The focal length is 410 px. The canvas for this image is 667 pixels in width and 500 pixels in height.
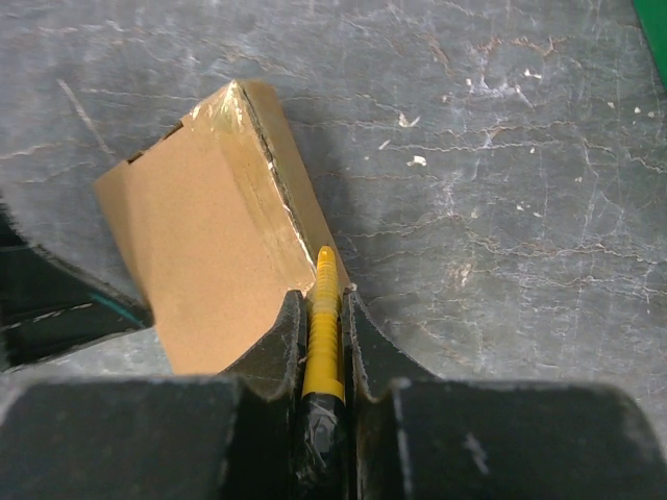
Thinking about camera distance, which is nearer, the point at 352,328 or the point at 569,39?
the point at 352,328

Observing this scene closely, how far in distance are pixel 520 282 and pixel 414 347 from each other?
7.6 centimetres

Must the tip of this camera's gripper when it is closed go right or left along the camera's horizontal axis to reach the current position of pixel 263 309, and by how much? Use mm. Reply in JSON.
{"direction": "left", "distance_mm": 37}

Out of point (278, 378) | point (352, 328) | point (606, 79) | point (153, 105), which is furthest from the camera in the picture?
point (153, 105)

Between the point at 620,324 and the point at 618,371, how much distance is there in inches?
1.13

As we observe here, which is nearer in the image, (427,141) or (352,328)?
(352,328)

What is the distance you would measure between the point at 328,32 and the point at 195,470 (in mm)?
259

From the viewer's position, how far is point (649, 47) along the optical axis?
0.211 metres

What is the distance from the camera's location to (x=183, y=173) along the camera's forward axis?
0.230 metres

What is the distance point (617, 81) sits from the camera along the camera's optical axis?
0.217m

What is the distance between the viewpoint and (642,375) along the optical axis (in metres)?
0.235

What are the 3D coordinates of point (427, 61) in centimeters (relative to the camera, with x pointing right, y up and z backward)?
(5.6, 10.9, -23.5)

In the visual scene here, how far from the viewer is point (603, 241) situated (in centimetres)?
22.9

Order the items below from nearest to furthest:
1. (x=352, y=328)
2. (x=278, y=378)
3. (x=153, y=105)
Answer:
1. (x=278, y=378)
2. (x=352, y=328)
3. (x=153, y=105)

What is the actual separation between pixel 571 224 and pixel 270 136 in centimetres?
17.6

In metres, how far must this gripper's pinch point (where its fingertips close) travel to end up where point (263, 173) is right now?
0.091

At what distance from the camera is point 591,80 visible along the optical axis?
0.220 metres

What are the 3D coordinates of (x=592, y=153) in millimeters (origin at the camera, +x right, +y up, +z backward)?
(145, 54, -224)

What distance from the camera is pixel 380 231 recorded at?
0.832 feet

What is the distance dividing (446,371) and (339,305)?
0.152m

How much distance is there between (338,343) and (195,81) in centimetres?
22.2

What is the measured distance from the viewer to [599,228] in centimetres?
22.9

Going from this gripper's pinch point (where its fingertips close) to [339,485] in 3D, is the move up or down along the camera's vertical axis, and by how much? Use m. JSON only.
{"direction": "down", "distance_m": 0.026}

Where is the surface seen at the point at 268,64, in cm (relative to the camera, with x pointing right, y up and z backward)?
(-4.0, 11.6, -25.3)

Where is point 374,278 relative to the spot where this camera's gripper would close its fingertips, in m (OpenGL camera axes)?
(0.029, 0.000, -0.109)

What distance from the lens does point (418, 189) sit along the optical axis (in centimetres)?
24.6
